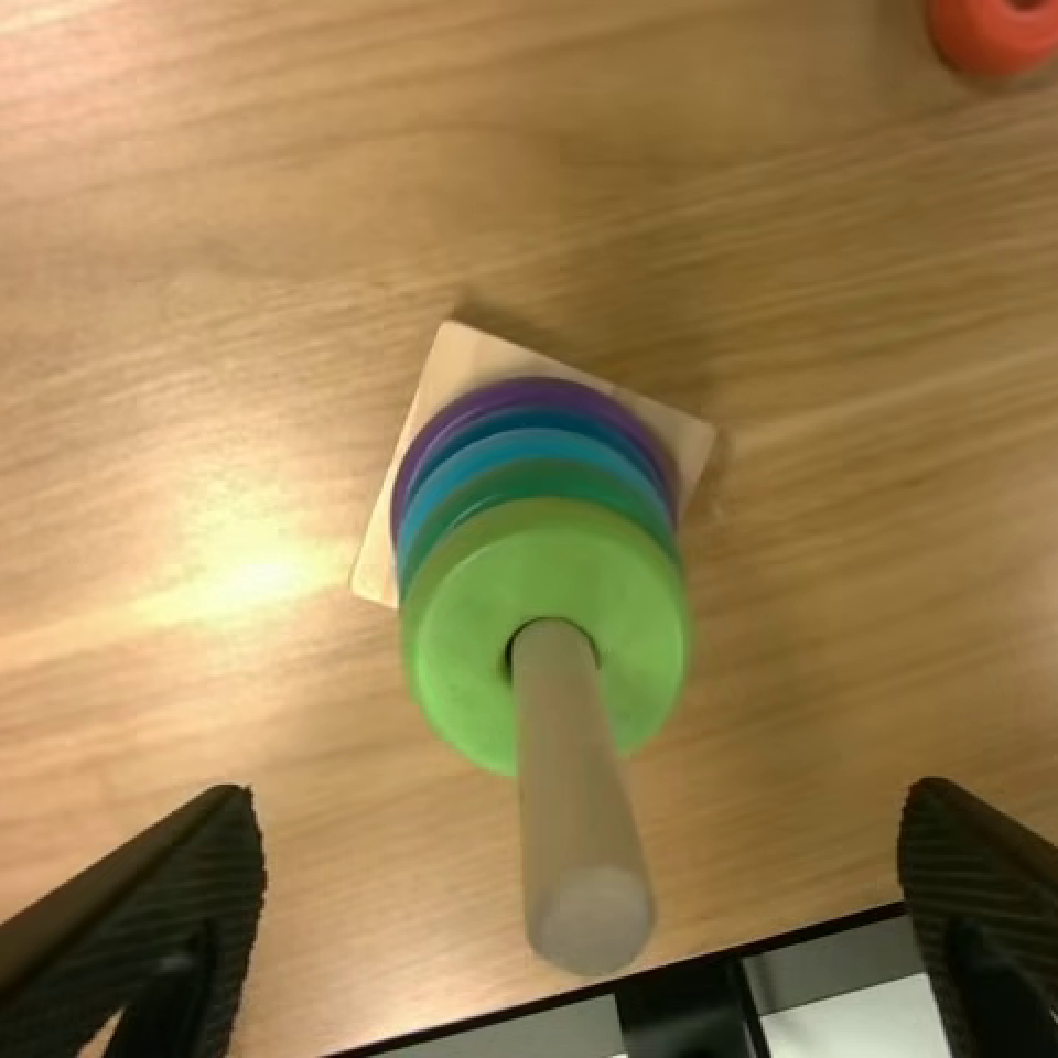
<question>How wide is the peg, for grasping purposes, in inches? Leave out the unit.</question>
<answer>0.5</answer>
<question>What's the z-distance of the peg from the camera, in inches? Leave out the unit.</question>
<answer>3.8</answer>
